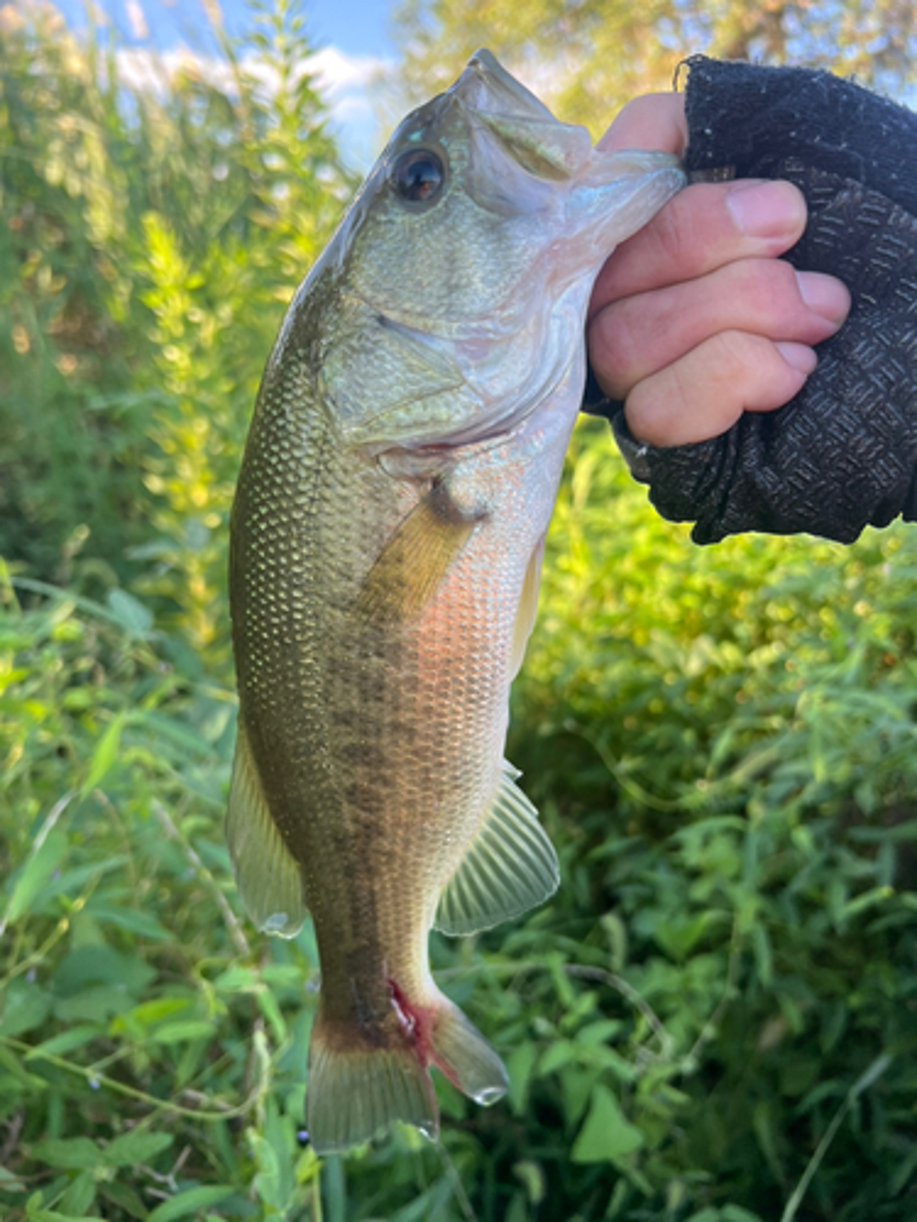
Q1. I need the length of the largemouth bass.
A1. 26.5 centimetres.

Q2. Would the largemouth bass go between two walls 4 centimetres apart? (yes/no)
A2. No.

